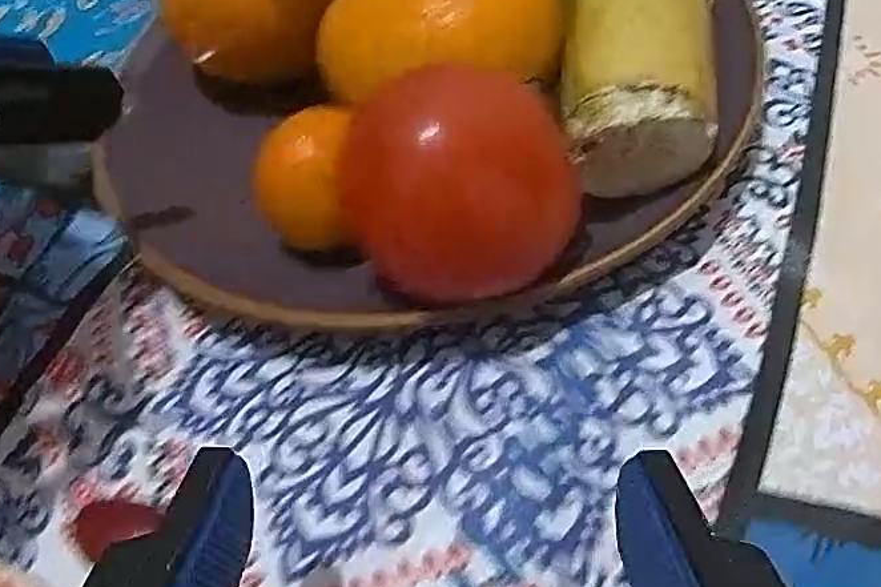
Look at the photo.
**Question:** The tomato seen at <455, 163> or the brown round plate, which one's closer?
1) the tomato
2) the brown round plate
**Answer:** 1

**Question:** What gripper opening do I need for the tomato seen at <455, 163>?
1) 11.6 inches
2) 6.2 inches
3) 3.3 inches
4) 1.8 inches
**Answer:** 4

